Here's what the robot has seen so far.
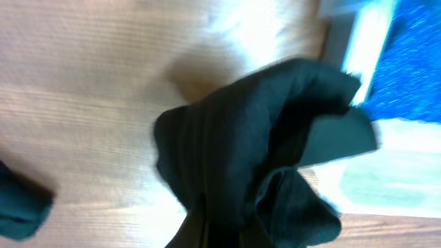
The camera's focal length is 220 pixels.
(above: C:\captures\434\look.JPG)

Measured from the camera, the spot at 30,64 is 27 centimetres away.
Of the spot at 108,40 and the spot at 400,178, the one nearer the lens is the spot at 108,40.
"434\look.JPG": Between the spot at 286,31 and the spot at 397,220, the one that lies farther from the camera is the spot at 397,220.
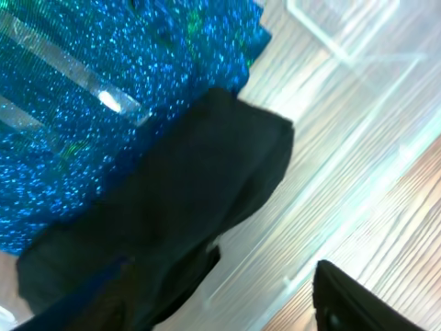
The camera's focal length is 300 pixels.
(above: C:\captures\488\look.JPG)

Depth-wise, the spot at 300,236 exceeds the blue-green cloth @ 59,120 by 9 centimetres.
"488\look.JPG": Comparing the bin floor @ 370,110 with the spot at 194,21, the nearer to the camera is the spot at 194,21.
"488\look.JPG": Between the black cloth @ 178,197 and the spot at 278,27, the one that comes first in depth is the black cloth @ 178,197.
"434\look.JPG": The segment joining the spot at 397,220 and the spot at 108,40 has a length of 54 centimetres.
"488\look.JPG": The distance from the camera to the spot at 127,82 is 19 centimetres.
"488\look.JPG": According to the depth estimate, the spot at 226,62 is 20 centimetres from the camera.
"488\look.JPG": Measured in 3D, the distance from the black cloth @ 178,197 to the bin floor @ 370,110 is 19 centimetres.
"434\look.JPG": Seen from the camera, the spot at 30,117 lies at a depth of 29 centimetres.
